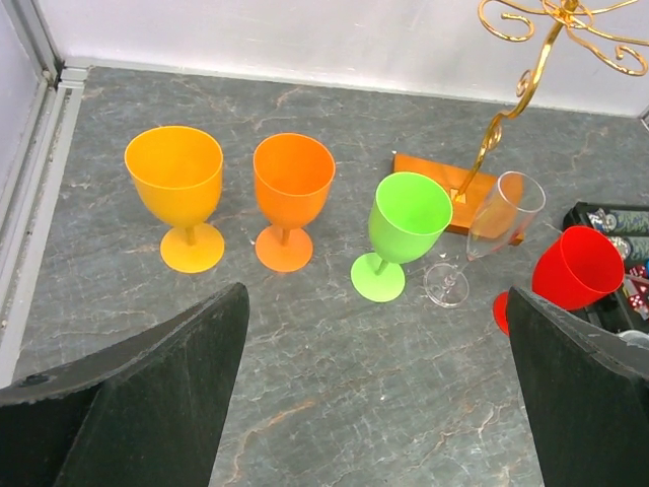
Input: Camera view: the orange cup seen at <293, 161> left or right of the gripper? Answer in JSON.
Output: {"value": "left"}
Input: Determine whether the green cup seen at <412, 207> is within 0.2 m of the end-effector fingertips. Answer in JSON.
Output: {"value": false}
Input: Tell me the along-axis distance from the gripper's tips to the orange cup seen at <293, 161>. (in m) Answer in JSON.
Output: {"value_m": 0.304}
